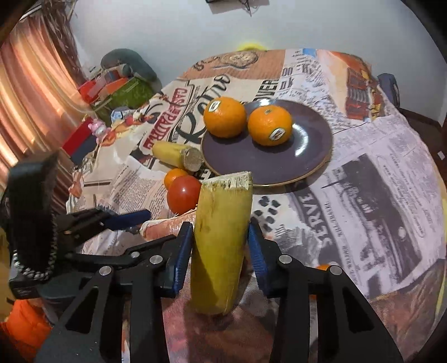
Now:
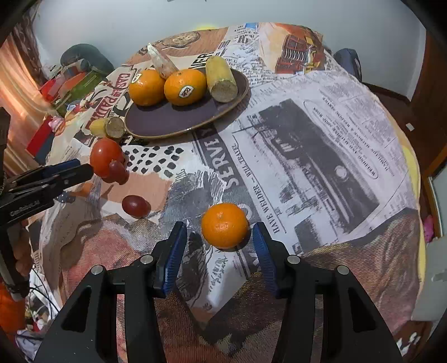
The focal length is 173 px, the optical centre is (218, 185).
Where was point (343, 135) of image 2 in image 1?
[404, 195]
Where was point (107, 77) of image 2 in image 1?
[163, 90]
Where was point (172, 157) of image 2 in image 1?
[270, 210]
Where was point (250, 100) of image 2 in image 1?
[332, 150]
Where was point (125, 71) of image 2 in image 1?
[181, 86]
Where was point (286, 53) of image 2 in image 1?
[351, 92]
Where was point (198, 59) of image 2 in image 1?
[264, 86]
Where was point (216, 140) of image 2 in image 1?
[310, 196]
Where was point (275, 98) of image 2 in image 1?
[355, 151]
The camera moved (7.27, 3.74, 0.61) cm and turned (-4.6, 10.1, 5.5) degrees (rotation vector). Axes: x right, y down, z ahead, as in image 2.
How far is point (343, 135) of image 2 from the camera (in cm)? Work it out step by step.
In image 1: (404, 195)
Lens distortion: too large to triangulate
Estimated depth ≈ 15.7 cm
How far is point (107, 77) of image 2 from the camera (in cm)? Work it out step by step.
In image 1: (163, 90)
Lens distortion: too large to triangulate
Estimated depth ≈ 35.9 cm
